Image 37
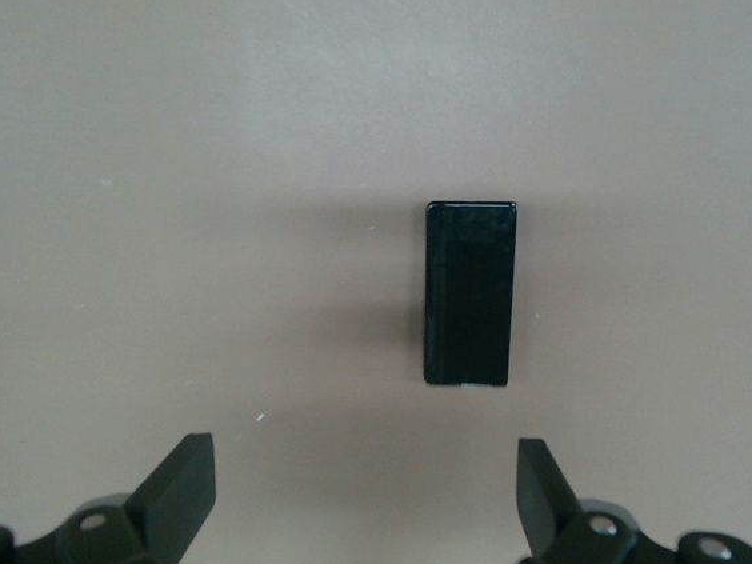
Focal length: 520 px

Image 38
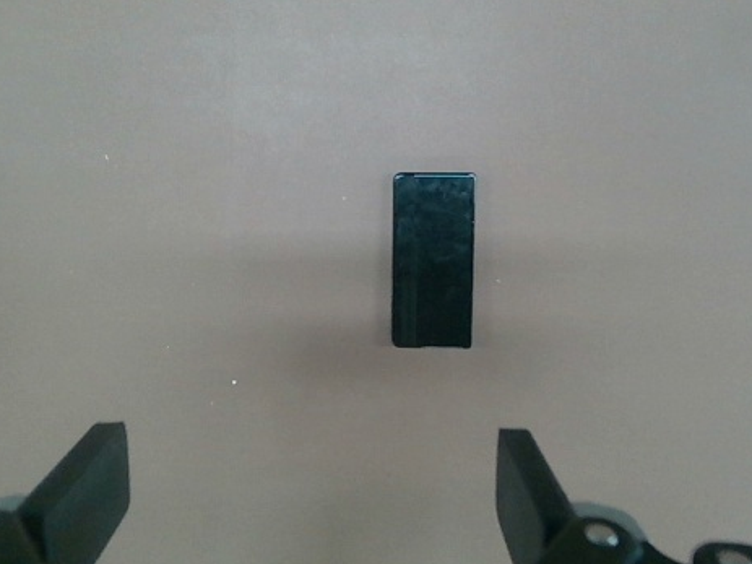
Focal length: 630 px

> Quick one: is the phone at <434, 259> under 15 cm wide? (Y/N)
Y
